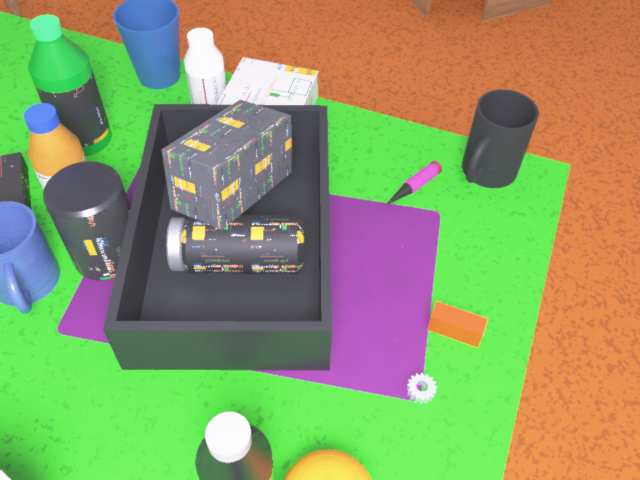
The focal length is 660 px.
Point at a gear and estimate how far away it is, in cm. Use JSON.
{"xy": [426, 384], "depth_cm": 62.3}
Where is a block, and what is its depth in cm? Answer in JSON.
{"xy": [457, 324], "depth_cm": 64.3}
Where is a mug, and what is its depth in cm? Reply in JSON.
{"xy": [24, 259], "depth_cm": 63.4}
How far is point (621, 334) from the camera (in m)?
1.486
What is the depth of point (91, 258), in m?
0.662
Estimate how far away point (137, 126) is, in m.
0.847
